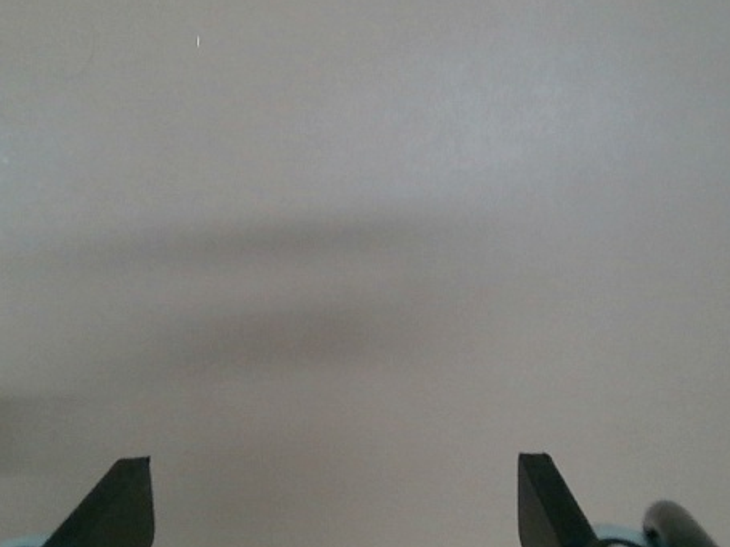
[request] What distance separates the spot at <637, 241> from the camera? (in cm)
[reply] Looks like 52.9 cm.
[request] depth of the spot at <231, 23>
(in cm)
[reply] 52.3 cm.
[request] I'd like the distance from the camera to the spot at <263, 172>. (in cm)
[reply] About 54.1 cm from the camera.
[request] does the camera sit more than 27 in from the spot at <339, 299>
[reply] No.
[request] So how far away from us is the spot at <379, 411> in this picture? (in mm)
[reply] 568 mm.
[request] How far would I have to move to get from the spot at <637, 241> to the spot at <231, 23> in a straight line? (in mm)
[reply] Somewhere around 397 mm.
